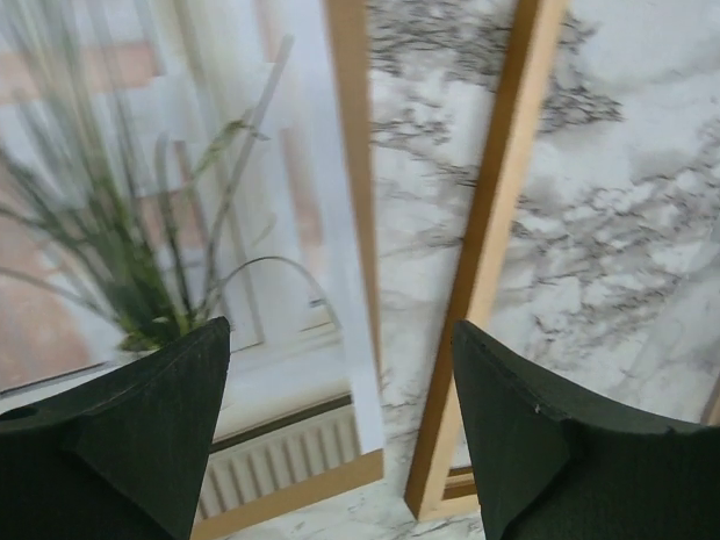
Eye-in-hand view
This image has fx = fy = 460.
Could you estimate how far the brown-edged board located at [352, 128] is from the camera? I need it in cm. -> roughly 21.4 cm
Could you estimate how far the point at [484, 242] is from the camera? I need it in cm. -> roughly 24.4 cm
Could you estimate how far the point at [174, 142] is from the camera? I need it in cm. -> roughly 18.6 cm
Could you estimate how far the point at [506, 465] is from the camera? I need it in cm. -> roughly 9.5 cm
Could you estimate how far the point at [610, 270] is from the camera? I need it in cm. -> roughly 31.2 cm
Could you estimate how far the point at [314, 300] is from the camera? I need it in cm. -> roughly 23.5 cm
